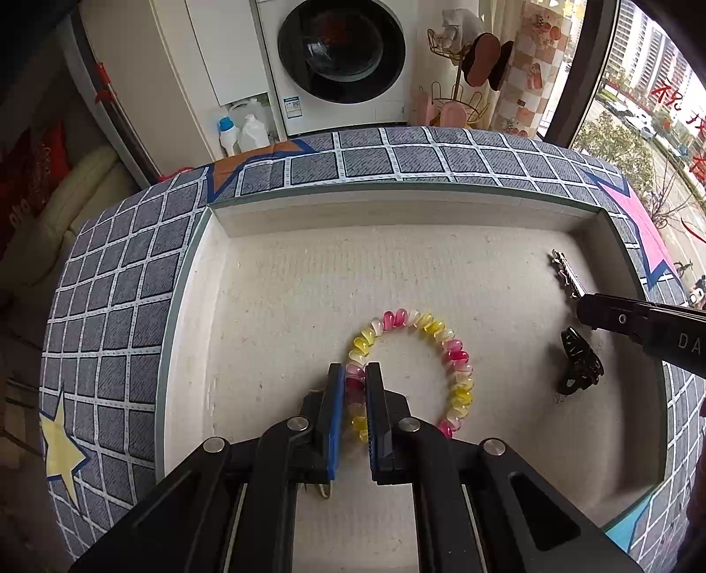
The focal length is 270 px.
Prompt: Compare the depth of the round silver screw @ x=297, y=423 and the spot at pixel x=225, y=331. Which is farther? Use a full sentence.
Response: Of the round silver screw @ x=297, y=423 and the spot at pixel x=225, y=331, the camera is farther from the spot at pixel x=225, y=331.

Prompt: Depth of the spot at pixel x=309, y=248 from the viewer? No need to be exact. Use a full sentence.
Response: Looking through the camera, the spot at pixel x=309, y=248 is about 16 centimetres away.

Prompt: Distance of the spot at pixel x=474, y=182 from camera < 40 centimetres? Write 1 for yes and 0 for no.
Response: 1

